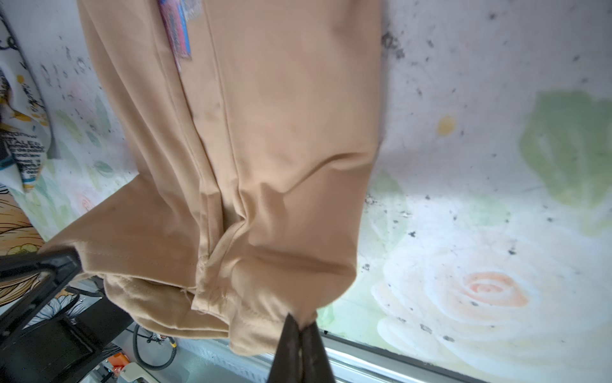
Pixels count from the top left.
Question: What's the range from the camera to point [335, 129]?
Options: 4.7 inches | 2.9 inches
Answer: 4.7 inches

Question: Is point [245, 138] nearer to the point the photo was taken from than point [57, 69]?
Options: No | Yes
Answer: Yes

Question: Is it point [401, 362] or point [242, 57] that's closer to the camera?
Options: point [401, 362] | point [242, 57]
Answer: point [242, 57]

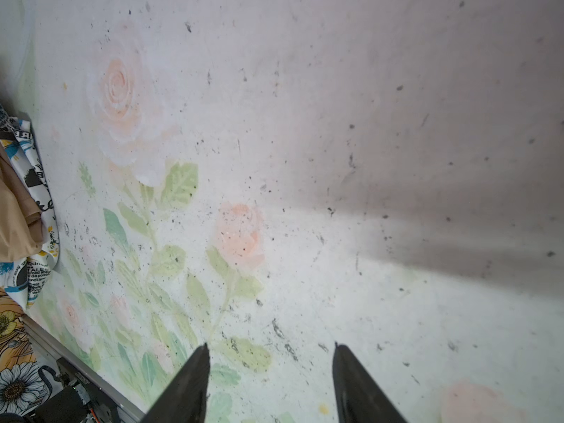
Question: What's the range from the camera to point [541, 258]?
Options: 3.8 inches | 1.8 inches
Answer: 3.8 inches

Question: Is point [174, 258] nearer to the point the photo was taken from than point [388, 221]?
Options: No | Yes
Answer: No

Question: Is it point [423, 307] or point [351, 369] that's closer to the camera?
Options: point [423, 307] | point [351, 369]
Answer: point [351, 369]

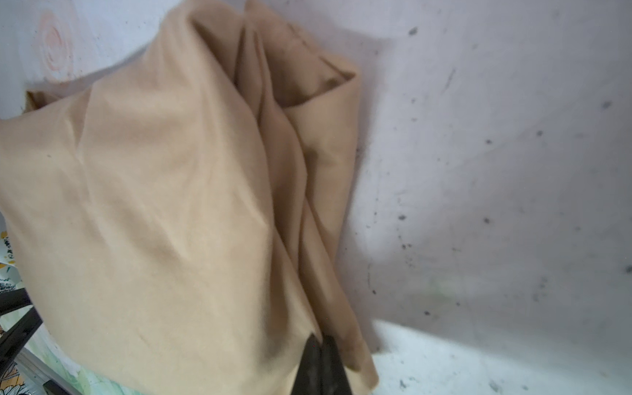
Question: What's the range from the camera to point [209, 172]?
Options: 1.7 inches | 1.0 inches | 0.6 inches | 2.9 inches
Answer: 2.9 inches

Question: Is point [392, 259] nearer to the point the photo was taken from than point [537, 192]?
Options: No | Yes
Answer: No

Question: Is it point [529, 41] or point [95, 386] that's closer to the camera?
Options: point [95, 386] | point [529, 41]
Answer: point [529, 41]

